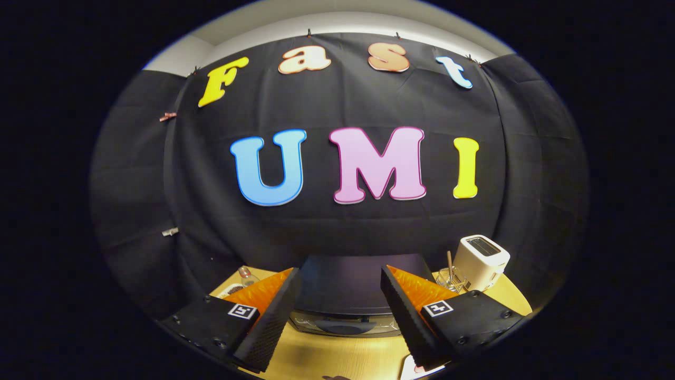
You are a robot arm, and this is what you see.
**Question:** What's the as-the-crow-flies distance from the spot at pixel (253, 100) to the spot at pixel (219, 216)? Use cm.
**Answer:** around 60.8 centimetres

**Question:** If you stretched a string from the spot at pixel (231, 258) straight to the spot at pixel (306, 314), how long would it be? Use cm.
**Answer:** around 64.3 centimetres

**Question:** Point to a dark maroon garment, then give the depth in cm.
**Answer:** I don't see a dark maroon garment.

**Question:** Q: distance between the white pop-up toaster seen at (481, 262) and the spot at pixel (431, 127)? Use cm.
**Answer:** around 58.0 centimetres

